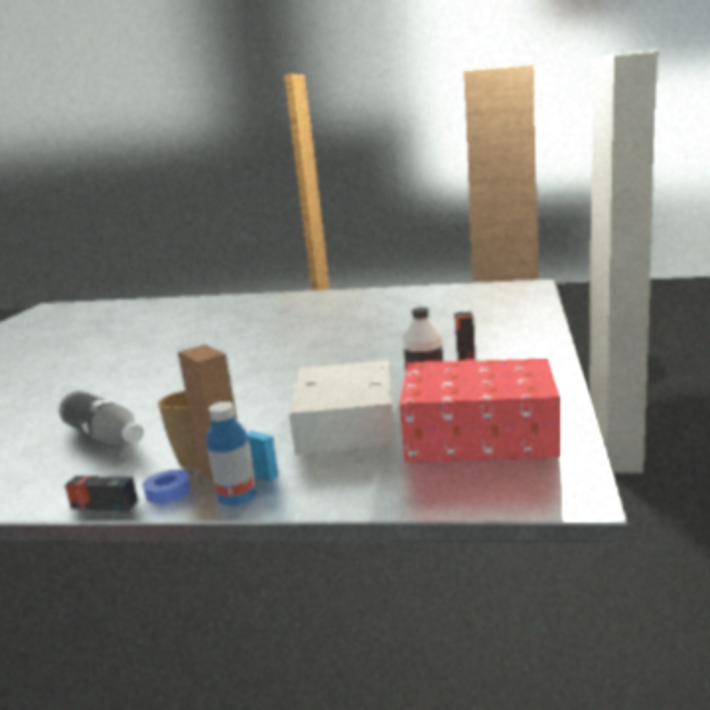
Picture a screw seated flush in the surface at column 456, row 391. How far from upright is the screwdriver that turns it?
1 degree
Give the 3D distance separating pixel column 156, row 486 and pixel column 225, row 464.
123 millimetres
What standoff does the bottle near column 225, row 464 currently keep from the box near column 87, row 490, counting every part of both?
109 millimetres
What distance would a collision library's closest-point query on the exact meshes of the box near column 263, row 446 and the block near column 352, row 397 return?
62 millimetres
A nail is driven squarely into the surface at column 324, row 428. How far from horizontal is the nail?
0 degrees
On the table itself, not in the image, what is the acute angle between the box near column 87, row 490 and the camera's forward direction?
73 degrees
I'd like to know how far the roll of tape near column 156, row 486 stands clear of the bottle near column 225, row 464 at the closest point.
48 millimetres
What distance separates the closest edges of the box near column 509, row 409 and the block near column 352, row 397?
18 millimetres
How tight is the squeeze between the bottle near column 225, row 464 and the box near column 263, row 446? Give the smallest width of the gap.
21 millimetres
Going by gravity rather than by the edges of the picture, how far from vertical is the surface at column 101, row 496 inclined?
2 degrees
